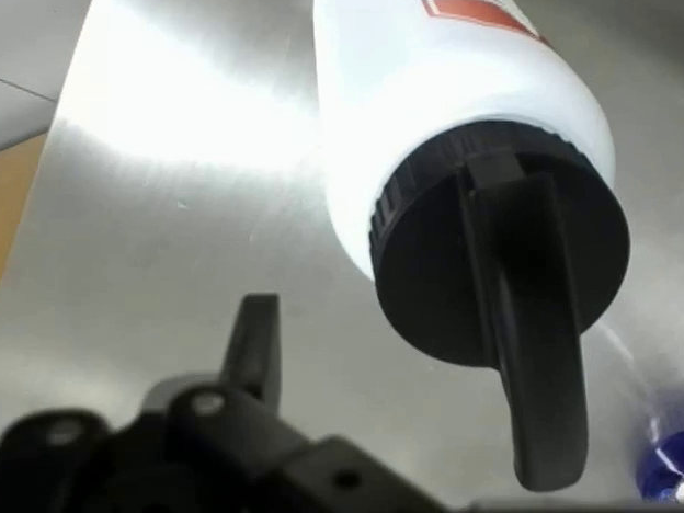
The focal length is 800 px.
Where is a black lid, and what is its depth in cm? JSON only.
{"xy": [498, 225], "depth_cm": 17.5}
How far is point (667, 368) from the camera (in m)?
0.57
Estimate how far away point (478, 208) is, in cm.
17.7
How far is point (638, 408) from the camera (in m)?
0.59
